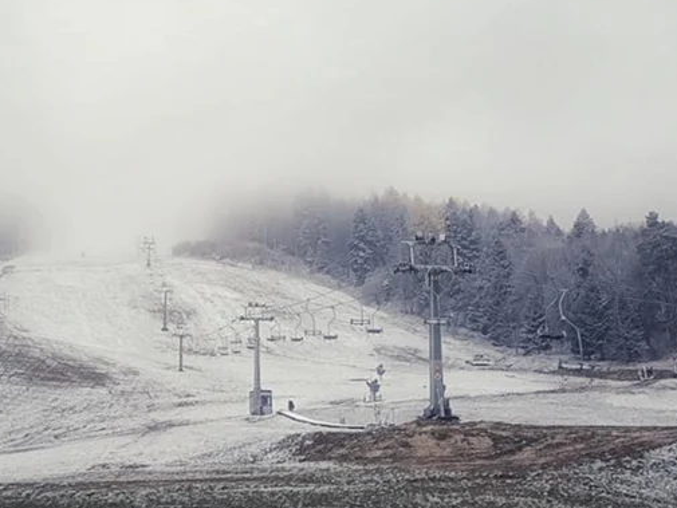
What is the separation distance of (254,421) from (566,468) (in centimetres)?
3090

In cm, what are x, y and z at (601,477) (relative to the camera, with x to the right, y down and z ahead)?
(1131, 994, 3993)

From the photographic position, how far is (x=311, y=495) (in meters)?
33.6

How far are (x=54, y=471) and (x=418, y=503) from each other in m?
27.3

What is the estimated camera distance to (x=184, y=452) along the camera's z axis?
184 feet

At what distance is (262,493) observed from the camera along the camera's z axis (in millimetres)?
33991

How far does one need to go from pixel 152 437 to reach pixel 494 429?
953 inches

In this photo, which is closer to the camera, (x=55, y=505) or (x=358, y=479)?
(x=55, y=505)

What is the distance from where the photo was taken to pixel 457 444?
171ft

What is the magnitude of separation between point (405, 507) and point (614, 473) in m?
14.5

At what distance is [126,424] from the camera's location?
7184cm

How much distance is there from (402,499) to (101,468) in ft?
82.0

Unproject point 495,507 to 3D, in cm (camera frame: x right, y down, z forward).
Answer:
(526, 874, 3048)

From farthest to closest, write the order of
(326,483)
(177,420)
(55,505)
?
(177,420), (326,483), (55,505)

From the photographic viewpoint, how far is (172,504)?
30.2m

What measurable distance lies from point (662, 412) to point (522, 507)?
49450 millimetres

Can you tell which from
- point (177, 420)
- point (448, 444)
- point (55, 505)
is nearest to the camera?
point (55, 505)

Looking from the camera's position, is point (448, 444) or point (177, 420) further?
point (177, 420)

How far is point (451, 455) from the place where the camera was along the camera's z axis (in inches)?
2001

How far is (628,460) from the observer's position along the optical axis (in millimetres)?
43450

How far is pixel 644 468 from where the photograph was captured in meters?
41.6

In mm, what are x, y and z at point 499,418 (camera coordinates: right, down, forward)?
(12126, 12907, 69429)

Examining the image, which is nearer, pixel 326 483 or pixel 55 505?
pixel 55 505
